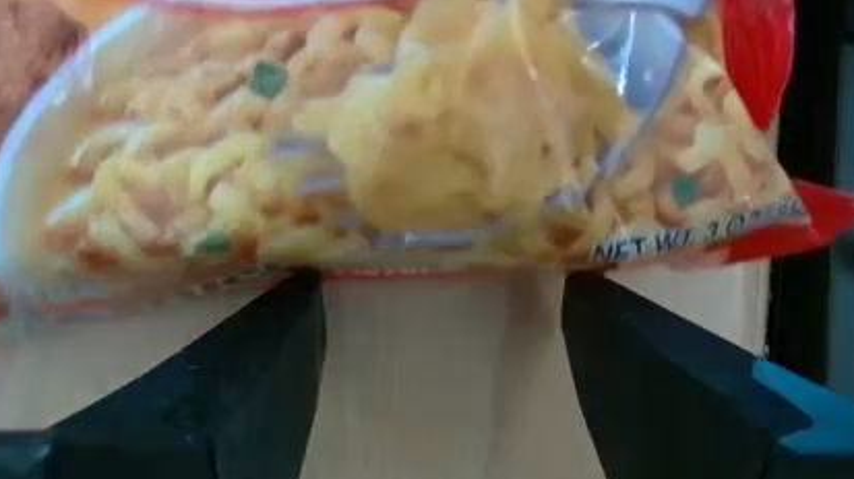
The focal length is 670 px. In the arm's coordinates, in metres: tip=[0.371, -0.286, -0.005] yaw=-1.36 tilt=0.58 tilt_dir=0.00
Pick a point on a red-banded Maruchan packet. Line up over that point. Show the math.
Red-banded Maruchan packet: at (251, 38)
Where the gripper would land: (439, 295)
Gap right in the image ≈ -0.030 m
Gap up in the image ≈ 0.028 m
Image right, in the arm's axes = (cos(yaw), sin(yaw)) = (cos(-1.36), sin(-1.36)) = (0.209, -0.978)
Image up, in the arm's axes = (-sin(yaw), cos(yaw)) = (0.978, 0.209)
Move = gap right × image right + gap up × image up = -0.030 × (0.209, -0.978) + 0.028 × (0.978, 0.209) = (0.021, 0.035) m
New position = tip + move = (0.371, -0.286) + (0.021, 0.035) = (0.392, -0.251) m
Distance to move = √(0.021² + 0.035²) = 0.041 m
Lined up to begin with (within 0.02 m)? 0.041 ≥ 0.02, so no
